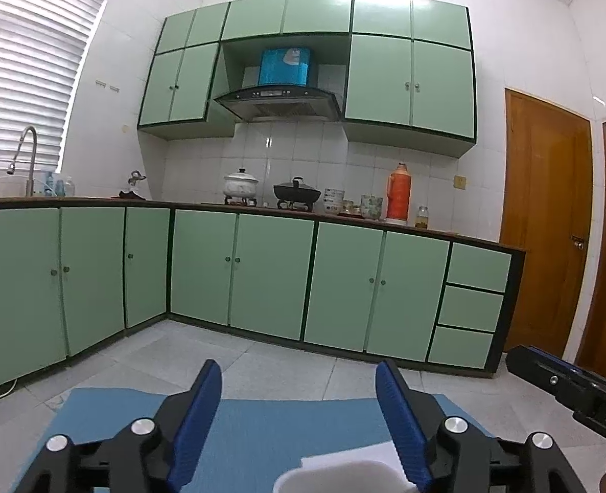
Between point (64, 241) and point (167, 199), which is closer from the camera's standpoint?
point (64, 241)

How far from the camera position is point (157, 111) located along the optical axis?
6.519 ft

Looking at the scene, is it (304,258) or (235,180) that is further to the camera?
(235,180)

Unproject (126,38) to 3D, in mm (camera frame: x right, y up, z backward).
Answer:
(-1262, 1582, -1663)

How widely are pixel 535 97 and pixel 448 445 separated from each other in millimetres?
2768

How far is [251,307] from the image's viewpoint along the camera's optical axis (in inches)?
71.14

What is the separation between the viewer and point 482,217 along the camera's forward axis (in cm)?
194.8

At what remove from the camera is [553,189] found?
1.798m

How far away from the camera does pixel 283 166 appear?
2246 mm

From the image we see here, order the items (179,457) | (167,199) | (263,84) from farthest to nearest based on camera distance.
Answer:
(167,199) → (263,84) → (179,457)

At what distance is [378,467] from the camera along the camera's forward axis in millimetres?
144

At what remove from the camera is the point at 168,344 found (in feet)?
5.175

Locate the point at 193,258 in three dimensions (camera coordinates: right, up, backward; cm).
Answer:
(-68.1, -6.2, -187.2)

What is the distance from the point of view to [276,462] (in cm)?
26.9

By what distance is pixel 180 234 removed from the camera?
1885 millimetres

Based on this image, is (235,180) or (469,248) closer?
(469,248)

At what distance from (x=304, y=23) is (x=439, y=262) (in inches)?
67.48

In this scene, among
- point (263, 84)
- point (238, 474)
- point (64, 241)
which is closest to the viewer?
point (238, 474)

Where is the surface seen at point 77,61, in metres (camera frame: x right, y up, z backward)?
(-1.396, 1.234, -1.344)

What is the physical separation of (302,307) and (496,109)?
201.2cm

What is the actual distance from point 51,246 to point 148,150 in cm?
147.0

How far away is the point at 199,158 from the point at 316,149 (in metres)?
0.964

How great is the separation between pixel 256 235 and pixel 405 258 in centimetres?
82.7
